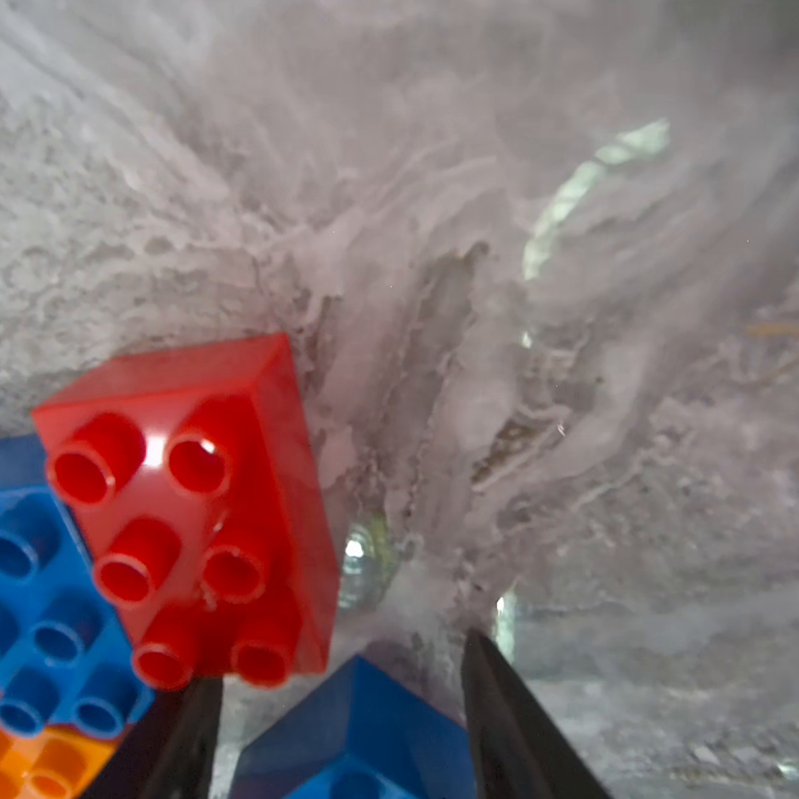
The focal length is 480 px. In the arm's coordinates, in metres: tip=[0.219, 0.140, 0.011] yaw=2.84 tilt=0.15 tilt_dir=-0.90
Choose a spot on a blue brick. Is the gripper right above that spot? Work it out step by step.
Blue brick: at (15, 637)
Going straight down, the gripper lands at: (340, 666)
Error right in the picture: about -0.055 m
Error up in the picture: about 0.015 m
Picture right, in the arm's axes = (cos(yaw), sin(yaw)) = (cos(2.84), sin(2.84)) = (-0.955, 0.297)
Picture up, in the arm's axes = (-sin(yaw), cos(yaw)) = (-0.297, -0.955)
Move = error right * picture right + error up * picture up = -0.055 * (-0.955, 0.297) + 0.015 * (-0.297, -0.955) = (0.048, -0.031) m
New position = tip + move = (0.219, 0.140) + (0.048, -0.031) = (0.267, 0.109) m
Length of the move = sqrt(0.048^2 + (-0.031)^2) = 0.057 m
Lined up (within 0.02 m)? 0.057 >= 0.02, so no
